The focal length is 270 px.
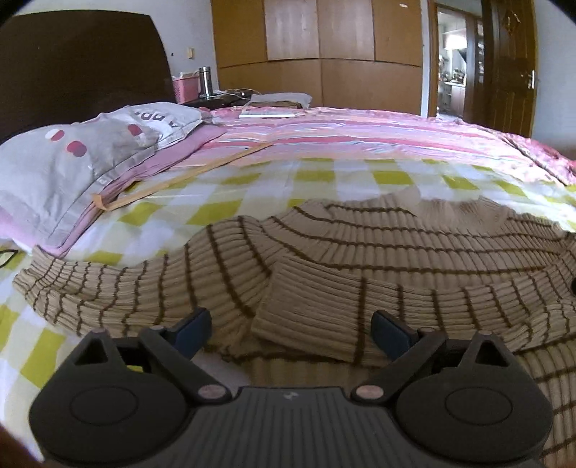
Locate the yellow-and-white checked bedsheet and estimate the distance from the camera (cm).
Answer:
(252,180), 37.4 cm

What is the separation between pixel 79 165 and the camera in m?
0.30

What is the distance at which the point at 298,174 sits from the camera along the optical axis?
385mm

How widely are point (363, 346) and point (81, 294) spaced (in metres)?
0.23

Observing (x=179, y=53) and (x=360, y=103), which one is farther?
(x=360, y=103)

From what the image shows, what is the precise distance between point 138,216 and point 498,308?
0.39 meters

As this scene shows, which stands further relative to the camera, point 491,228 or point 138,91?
point 138,91

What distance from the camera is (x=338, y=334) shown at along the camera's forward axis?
5.93 inches

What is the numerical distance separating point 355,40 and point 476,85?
2.36 metres

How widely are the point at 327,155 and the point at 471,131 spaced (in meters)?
0.67

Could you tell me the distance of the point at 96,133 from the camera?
35.1 centimetres

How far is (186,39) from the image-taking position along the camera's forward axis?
50.33 inches

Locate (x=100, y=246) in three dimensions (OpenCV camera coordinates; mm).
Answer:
(-220, -5, 256)

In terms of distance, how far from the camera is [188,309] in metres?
0.16

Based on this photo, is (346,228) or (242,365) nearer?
(242,365)

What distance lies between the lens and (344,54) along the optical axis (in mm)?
1626

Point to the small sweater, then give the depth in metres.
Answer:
(360,248), 0.215 metres

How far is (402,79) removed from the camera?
1.68 meters

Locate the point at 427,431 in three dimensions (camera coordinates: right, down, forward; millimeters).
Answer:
(30, 39, 43)
